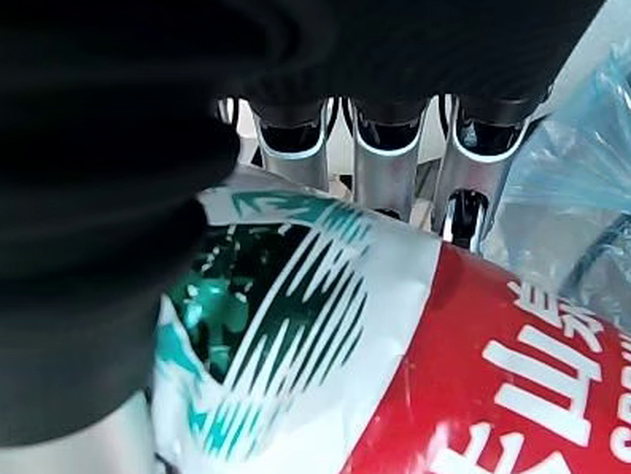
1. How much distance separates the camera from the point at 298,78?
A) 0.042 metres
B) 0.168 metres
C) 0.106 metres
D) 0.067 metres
D
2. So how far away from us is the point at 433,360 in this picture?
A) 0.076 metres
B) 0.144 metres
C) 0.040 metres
A
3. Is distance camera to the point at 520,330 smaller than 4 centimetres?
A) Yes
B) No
B
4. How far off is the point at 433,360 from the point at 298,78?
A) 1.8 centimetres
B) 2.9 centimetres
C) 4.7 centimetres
C
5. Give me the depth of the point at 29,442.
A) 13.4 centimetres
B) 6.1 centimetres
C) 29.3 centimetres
B
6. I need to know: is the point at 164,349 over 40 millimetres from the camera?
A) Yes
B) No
A
